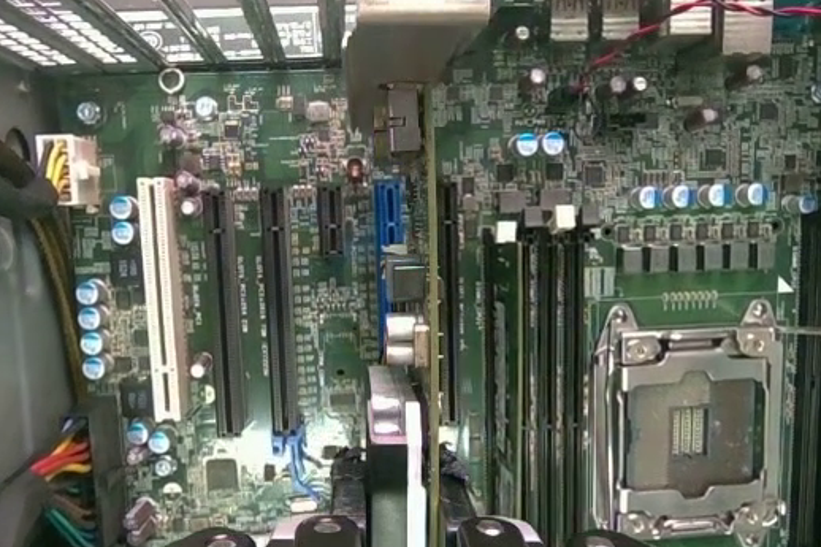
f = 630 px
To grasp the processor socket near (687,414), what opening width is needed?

77 mm

